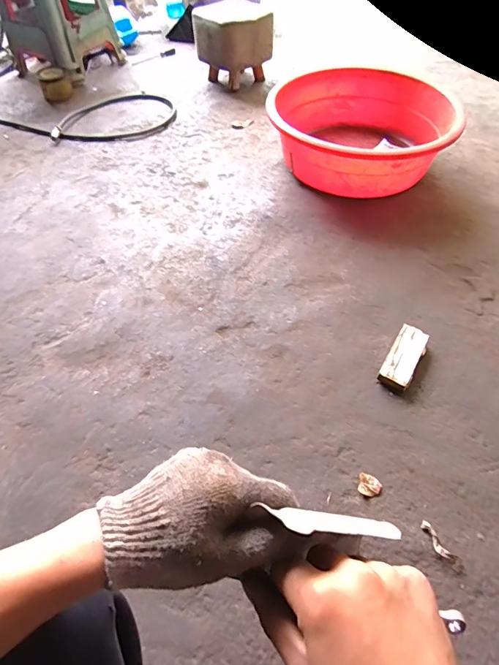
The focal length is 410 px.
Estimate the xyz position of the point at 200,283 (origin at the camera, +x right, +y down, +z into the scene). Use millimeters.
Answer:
(-124, -124, 1038)

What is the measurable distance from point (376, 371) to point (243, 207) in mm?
651

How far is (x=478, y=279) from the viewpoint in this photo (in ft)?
3.33

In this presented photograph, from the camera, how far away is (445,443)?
2.535 feet

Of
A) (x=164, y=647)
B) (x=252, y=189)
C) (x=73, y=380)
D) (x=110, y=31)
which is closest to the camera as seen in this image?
(x=164, y=647)

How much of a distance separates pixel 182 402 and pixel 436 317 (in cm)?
60.8

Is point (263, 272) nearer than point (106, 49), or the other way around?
point (263, 272)

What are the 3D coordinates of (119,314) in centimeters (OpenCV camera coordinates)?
(-31.2, -4.3, 98.1)

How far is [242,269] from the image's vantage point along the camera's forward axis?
1.07m

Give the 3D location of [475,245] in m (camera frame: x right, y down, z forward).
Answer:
(0.604, -0.232, 1.092)

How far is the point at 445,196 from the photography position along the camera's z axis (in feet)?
3.99

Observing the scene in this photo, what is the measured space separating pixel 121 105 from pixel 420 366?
5.171ft

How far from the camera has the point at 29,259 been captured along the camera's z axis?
1.10 metres

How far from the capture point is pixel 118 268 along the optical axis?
1079 millimetres

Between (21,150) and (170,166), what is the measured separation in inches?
22.88

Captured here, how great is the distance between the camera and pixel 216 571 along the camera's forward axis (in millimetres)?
242

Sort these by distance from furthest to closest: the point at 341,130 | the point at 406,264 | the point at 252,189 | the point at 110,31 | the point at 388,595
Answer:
the point at 110,31, the point at 341,130, the point at 252,189, the point at 406,264, the point at 388,595

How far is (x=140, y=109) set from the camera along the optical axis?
64.48 inches

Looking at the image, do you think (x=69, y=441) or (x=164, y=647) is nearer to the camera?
(x=164, y=647)

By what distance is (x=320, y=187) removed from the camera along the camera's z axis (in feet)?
3.96

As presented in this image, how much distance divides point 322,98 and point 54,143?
0.97 metres

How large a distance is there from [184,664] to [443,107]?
1584 millimetres

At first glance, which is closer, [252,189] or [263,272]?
[263,272]
